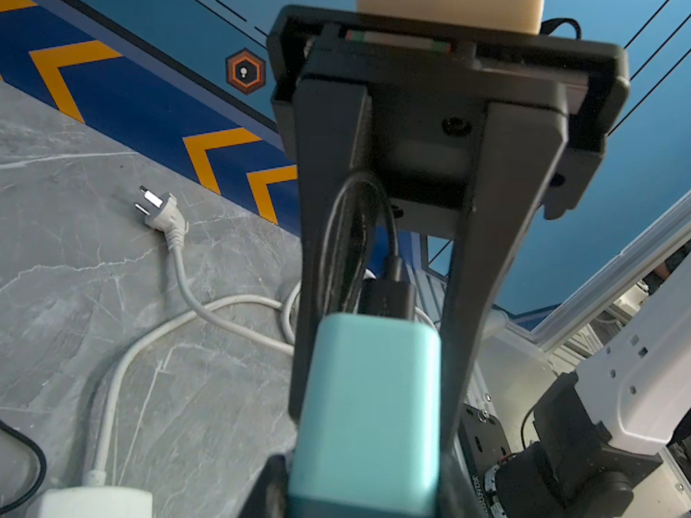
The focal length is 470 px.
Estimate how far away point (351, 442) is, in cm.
8.5
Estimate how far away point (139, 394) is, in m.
0.31
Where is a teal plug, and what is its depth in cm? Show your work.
Position in the image: (365, 454)
Edges: (293, 457), (438, 464)
Size in the image = √((438 − 293)² + (464 − 457)²) = 145 px
Physical size ≈ 2.6 cm
Depth = focal length × physical size / size in the image = 470 × 2.6 / 145 = 8.4 cm
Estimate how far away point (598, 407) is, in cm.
37.0
